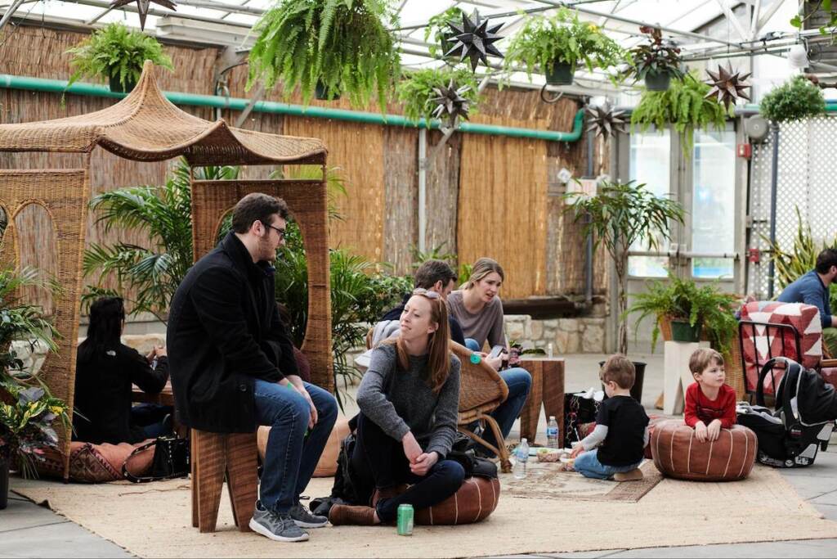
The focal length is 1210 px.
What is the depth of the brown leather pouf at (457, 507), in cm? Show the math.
Edges: (417, 512), (497, 506)
Real span: about 36.3 cm
Span in the image = sqrt((497 - 417)^2 + (512 - 506)^2) = 80 px
Distance from the camera = focal length * real span / span in the image = 1210 * 36.3 / 80 = 549.0 cm
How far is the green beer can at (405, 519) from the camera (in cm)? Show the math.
Edges: (405, 504), (405, 536)
Real span: about 13.7 cm
Span in the image = 536 - 504 = 32 px
Distance from the camera = focal length * real span / span in the image = 1210 * 13.7 / 32 = 518.0 cm
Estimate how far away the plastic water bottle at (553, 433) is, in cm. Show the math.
Edges: (552, 415), (552, 446)
Real span: about 20.2 cm
Span in the image = 446 - 415 = 31 px
Distance from the camera = focal length * real span / span in the image = 1210 * 20.2 / 31 = 788.5 cm
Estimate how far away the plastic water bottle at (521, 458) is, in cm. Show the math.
Edges: (522, 438), (520, 479)
Real span: about 23.7 cm
Span in the image = sqrt((522 - 520)^2 + (479 - 438)^2) = 41 px
Distance from the camera = focal length * real span / span in the image = 1210 * 23.7 / 41 = 699.4 cm
